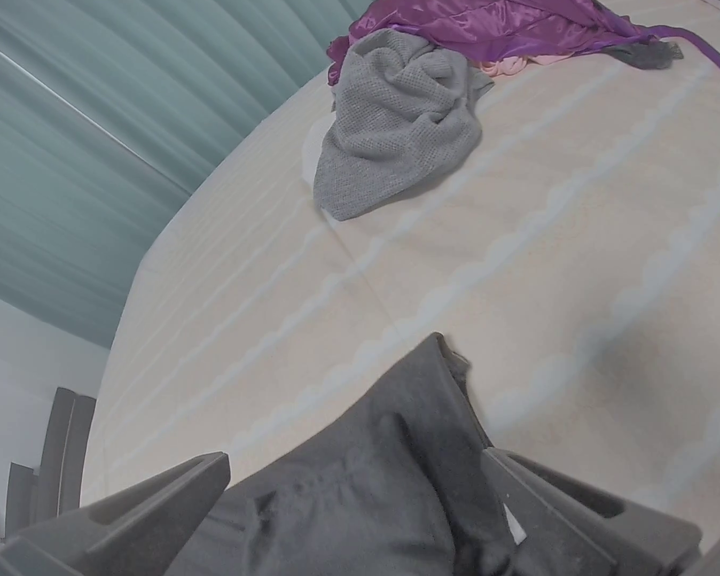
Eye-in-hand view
Depth comparison of the spot at pixel column 600, row 361 and the spot at pixel column 196, row 238: the farther is the spot at pixel column 196, row 238.
distance from the spot at pixel column 196, row 238 to the spot at pixel column 370, row 397 is roughly 64 centimetres
The actual distance between the spot at pixel column 130, row 115 and the spot at pixel column 443, row 490 is close to 169 centimetres.
The spot at pixel column 443, row 490 has a depth from the camera of 11 centimetres.
Seen from the camera, the spot at pixel column 307, row 385 lies at a depth of 20 centimetres.
In this photo, of the spot at pixel column 370, row 397 and the spot at pixel column 130, row 115, the one closer to the camera is the spot at pixel column 370, row 397.
